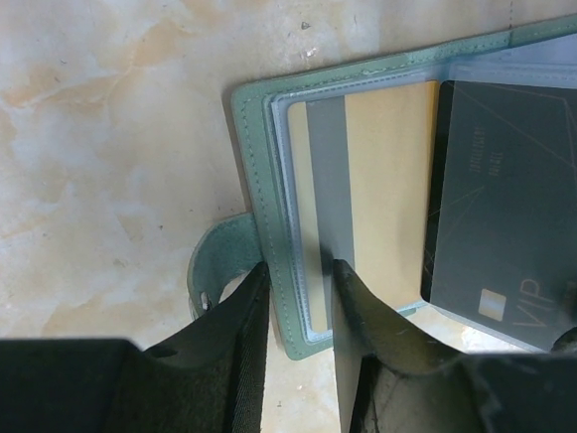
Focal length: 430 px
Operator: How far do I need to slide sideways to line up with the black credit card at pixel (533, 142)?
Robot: Roughly 7.1 centimetres to the right.
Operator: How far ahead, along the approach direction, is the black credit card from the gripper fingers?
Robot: 2.1 centimetres in the pointing direction.
